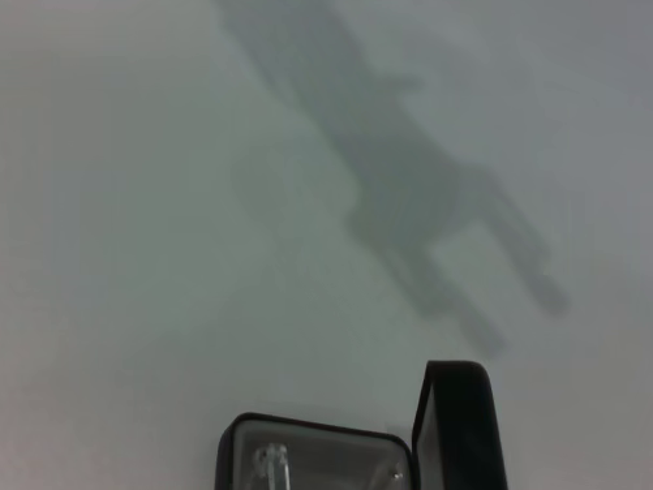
(1) Which of the point at (x=615, y=441) or the point at (x=551, y=47) is the shorter distance from the camera? Reply in plain English.
Solution: Weighing the point at (x=615, y=441) against the point at (x=551, y=47) for camera distance, the nearer is the point at (x=615, y=441).
(2) If you stretched a string from the point at (x=544, y=292) straight to the point at (x=615, y=441), how long would it be? Reply in plain English.
Solution: The segment joining the point at (x=544, y=292) and the point at (x=615, y=441) has a length of 0.074 metres.
(3) How much greater is the camera distance to the point at (x=544, y=292) than to the point at (x=215, y=317)? Reply in plain English.
Solution: With the point at (x=215, y=317) set to zero depth, the point at (x=544, y=292) sits at 0.087 metres.
(4) camera to the point at (x=512, y=222) distance pls
Reply in plain English.
Solution: The camera depth at the point at (x=512, y=222) is 0.401 metres.
